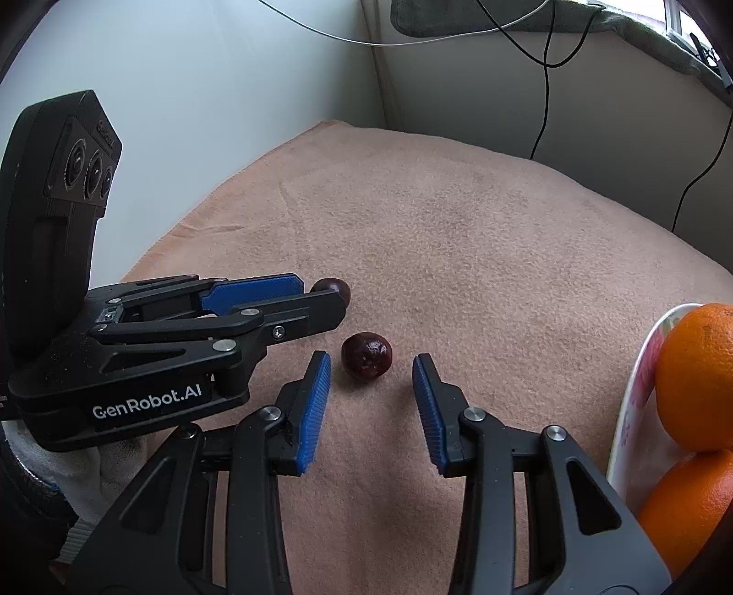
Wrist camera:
Q1. Find the depth of the point at (437, 447).
(A) 3 inches (B) 4 inches
A1. (A)

Q2. If I'm looking through this camera, how far away is the point at (513, 380)?
(A) 5 inches (B) 3 inches
A2. (A)

Q3. What is the distance between the camera and the point at (569, 337)?
(A) 10 inches (B) 21 inches (C) 44 inches (D) 5 inches
A3. (D)

Q4. I want to know how far the point at (296, 326) is from the point at (569, 337).
(A) 8 inches (B) 4 inches (C) 5 inches (D) 2 inches
A4. (C)

Q5. Distance of the point at (340, 318) from the lens?
(A) 3 inches (B) 5 inches
A5. (B)

Q6. What's the camera's distance to the point at (345, 424)?
(A) 10 inches (B) 22 inches (C) 5 inches
A6. (C)

Q7. In this picture, how far from the camera is the point at (536, 401)?
(A) 12 inches (B) 4 inches (C) 7 inches (D) 3 inches
A7. (B)

Q8. How far does the point at (296, 326) lie from the point of view of this shot?
(A) 4 inches (B) 3 inches (C) 13 inches (D) 7 inches
A8. (A)

